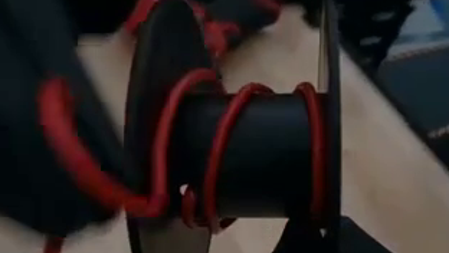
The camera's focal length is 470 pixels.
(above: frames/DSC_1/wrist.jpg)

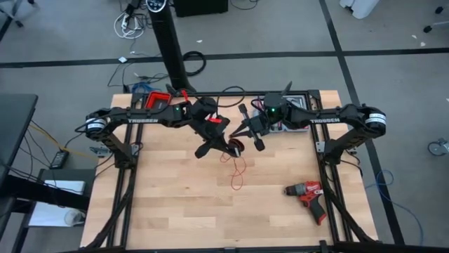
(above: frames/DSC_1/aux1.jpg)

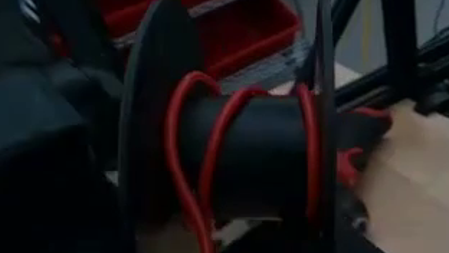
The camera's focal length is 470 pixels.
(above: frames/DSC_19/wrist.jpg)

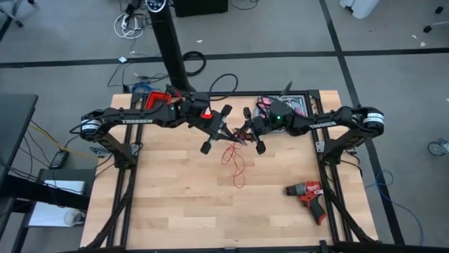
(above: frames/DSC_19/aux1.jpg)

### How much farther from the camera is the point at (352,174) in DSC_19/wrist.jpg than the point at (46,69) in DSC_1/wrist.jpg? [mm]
428

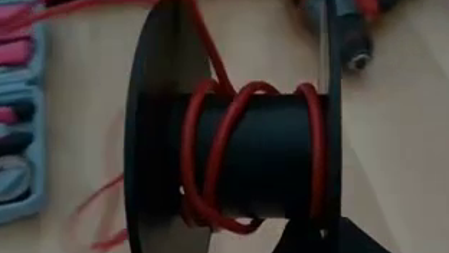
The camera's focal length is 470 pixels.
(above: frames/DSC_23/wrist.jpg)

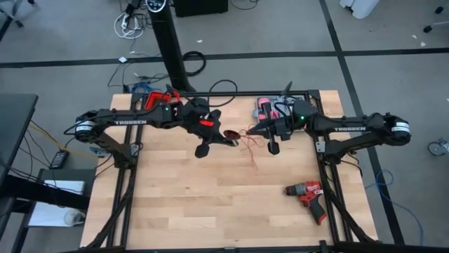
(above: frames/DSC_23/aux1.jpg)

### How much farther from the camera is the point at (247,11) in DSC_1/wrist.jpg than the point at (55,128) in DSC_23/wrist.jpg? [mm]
94

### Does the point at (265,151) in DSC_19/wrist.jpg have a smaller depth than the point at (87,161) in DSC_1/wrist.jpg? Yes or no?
no

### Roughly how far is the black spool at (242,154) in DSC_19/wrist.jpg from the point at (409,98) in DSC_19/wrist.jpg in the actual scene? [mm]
591

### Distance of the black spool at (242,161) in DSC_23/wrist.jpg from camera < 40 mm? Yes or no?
no

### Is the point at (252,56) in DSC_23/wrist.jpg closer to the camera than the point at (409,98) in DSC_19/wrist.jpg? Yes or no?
yes

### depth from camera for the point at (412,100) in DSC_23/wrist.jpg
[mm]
433

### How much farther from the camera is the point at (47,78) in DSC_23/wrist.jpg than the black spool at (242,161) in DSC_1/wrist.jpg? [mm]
363

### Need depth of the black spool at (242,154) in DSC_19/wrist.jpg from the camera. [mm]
114

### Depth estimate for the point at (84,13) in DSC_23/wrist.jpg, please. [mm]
532

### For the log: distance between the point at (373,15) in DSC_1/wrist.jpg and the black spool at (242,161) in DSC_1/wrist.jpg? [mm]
668

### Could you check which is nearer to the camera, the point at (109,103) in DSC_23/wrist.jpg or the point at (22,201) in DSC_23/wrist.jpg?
point at (22,201) in DSC_23/wrist.jpg

